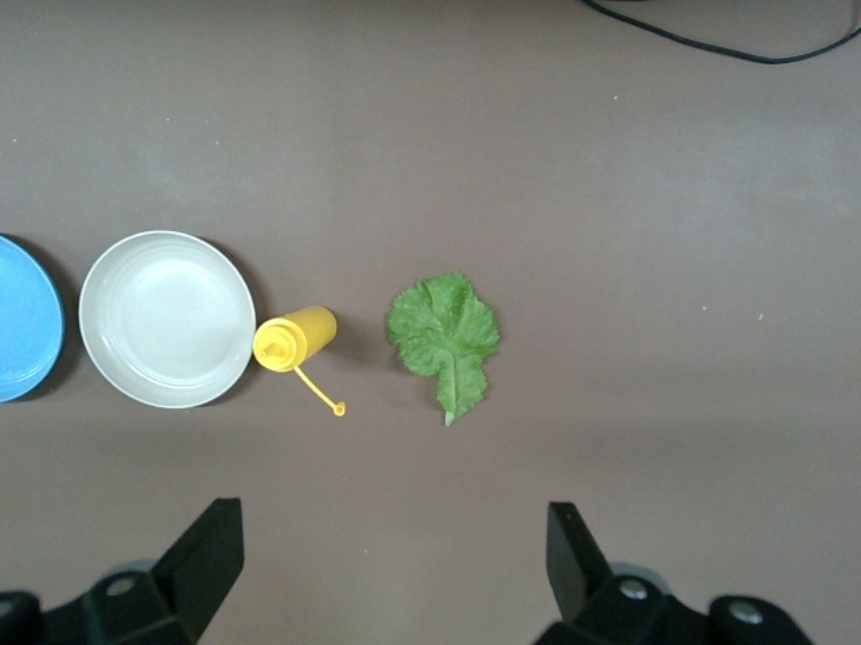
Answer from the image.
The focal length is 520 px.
Prompt: Viewing this image upside down (turned, not mirrored), which side of the green lettuce leaf is the yellow squeeze bottle @ <288, 339> on, left or right?
Response: right

Prompt: Going by the picture, should the yellow squeeze bottle @ <288, 339> be shifted right or left to make it less off-centre?
Response: right

